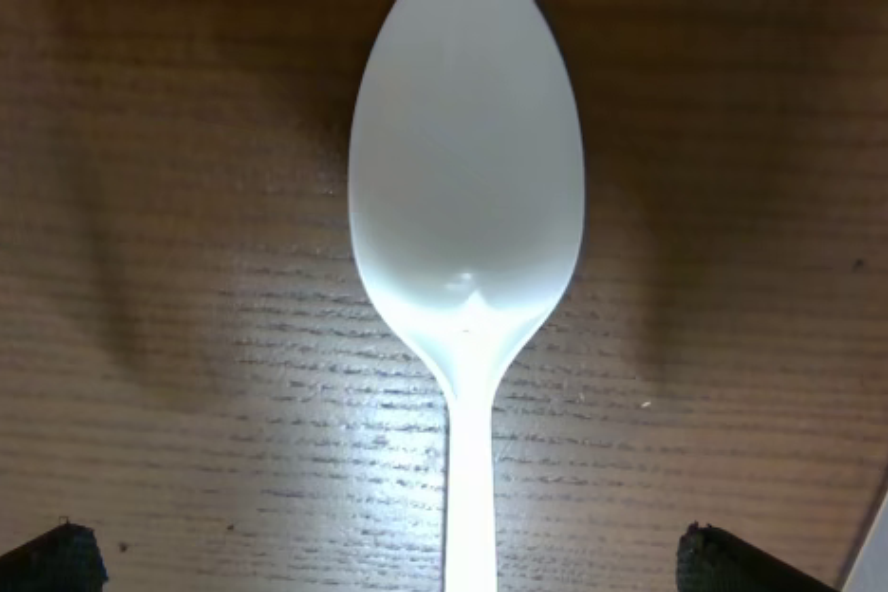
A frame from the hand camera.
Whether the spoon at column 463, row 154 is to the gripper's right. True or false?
True.
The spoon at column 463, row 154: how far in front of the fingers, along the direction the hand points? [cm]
2.5
